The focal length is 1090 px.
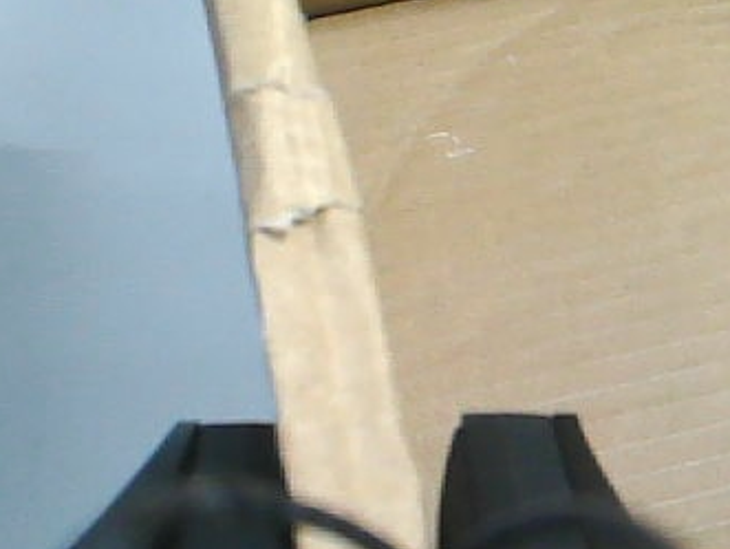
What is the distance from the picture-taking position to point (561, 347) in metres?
0.31

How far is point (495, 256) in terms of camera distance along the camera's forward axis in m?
0.32

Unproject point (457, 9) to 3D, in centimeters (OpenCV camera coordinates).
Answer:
(3.1, -8.9, 35.9)

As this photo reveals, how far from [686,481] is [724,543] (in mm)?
17

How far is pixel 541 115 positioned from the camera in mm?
345

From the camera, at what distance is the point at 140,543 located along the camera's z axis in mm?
91

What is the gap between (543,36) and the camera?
1.170 ft

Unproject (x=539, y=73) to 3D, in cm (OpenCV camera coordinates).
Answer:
(5.7, -6.6, 35.2)

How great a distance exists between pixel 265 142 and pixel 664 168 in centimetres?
25.1

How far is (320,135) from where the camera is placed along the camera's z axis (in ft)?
0.37

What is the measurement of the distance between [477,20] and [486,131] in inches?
1.67

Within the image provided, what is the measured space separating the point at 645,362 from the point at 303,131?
219 millimetres

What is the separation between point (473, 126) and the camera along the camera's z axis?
13.48 inches

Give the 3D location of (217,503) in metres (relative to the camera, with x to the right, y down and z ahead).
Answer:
(-0.013, 0.020, 0.098)

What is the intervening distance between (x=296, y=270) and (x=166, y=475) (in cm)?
2.3

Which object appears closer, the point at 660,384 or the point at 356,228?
the point at 356,228

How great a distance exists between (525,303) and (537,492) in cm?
22.1

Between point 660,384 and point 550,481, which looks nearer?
point 550,481

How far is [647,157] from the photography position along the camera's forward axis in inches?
13.42

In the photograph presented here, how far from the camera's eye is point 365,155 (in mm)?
332
